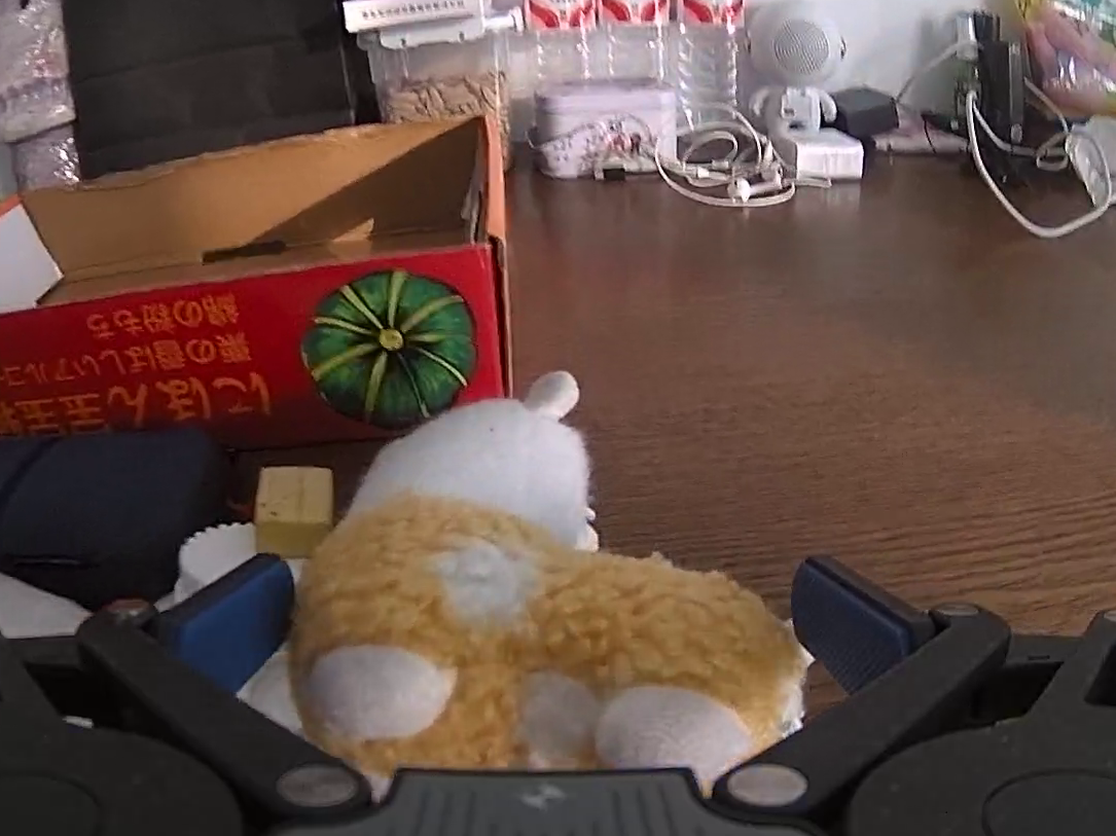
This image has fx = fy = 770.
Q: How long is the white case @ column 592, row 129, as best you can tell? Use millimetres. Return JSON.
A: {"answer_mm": 105}
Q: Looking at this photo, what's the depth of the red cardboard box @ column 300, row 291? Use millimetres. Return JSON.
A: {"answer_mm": 236}
